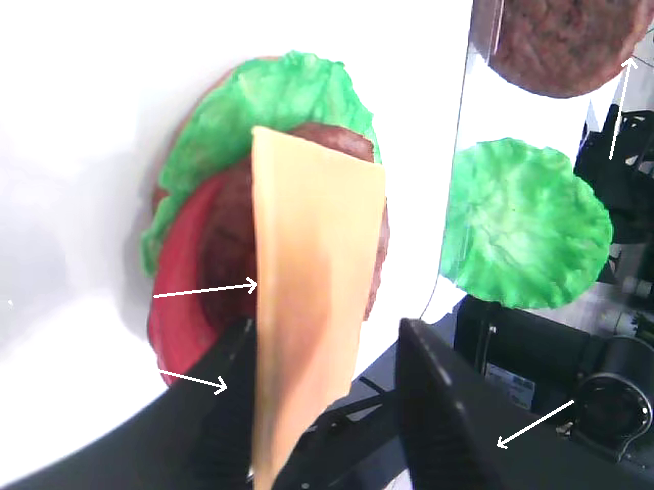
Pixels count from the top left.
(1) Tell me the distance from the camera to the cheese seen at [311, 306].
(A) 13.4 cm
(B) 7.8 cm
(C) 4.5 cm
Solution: A
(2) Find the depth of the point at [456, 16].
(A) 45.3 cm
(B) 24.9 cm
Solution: B
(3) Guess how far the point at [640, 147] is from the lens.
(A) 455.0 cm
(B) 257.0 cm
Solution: B
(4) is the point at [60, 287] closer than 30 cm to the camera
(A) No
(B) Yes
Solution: B
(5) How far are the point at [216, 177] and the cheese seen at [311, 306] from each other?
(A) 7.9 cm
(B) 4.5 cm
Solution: B
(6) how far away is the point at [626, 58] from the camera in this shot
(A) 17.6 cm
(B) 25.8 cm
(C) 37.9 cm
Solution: B
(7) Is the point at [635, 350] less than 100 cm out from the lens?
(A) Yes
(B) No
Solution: A
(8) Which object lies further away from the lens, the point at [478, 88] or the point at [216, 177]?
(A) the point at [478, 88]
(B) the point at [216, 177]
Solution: A
